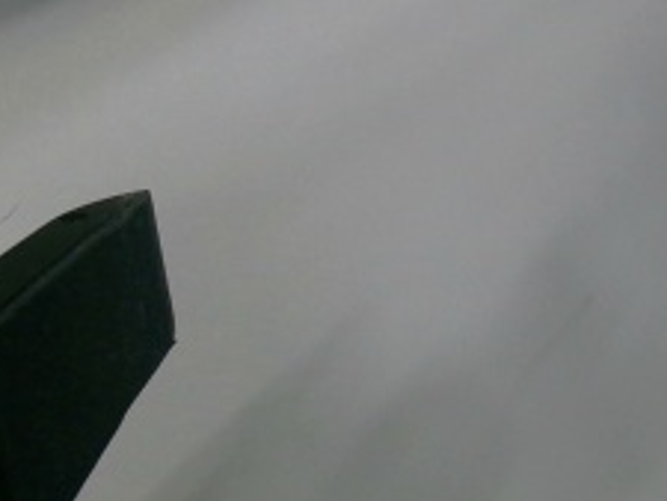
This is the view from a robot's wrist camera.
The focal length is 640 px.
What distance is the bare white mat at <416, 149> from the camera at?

16.4 cm

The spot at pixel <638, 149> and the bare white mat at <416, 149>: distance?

6.1 cm

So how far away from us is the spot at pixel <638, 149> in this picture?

16.4 cm

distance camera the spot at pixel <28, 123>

17.0 cm

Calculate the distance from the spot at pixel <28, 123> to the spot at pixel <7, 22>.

4.1 cm

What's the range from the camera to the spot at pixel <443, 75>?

17.8 cm

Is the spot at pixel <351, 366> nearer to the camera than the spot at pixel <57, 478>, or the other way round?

The spot at pixel <57, 478>

